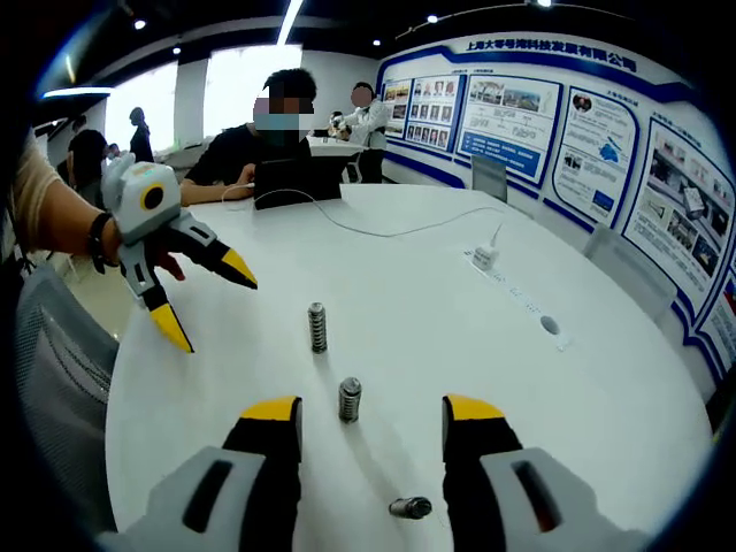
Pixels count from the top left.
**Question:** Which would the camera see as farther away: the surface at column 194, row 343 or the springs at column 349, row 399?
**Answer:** surface at column 194, row 343

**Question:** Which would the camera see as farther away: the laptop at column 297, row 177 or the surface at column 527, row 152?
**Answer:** surface at column 527, row 152

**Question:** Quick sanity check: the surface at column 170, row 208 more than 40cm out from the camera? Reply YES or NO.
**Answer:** NO.

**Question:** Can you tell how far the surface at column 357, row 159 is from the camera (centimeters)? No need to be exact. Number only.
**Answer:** 216

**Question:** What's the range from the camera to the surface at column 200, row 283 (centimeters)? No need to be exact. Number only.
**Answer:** 29

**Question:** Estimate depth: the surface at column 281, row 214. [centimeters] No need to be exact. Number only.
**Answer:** 50

